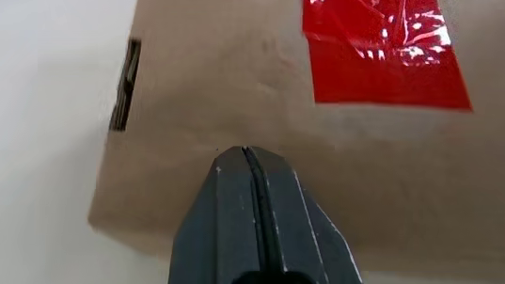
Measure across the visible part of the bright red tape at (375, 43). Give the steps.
Actual span ~ 4.2 cm
Edges: (308, 43), (450, 43)
Apparent span = 450 - 308 = 142 px
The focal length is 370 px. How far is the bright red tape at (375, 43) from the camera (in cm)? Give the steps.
Depth = focal length * actual span / apparent span = 370 * 4.2 / 142 = 10.9 cm
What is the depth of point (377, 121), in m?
0.098
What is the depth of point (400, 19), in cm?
11.4
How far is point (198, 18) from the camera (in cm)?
11.9
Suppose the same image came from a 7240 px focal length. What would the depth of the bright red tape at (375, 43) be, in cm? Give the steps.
Depth = focal length * actual span / apparent span = 7240 * 4.2 / 142 = 214.1 cm
